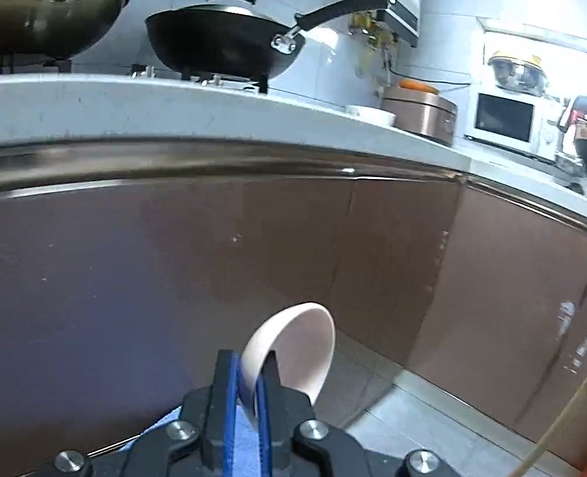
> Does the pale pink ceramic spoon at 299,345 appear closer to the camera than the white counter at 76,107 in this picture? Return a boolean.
true
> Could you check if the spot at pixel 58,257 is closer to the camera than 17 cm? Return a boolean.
false
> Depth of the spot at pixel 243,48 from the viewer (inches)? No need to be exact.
22 in
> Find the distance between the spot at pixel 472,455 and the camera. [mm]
883 mm
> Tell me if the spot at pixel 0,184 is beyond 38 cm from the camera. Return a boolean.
false
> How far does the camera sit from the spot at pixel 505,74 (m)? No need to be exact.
1.20 m
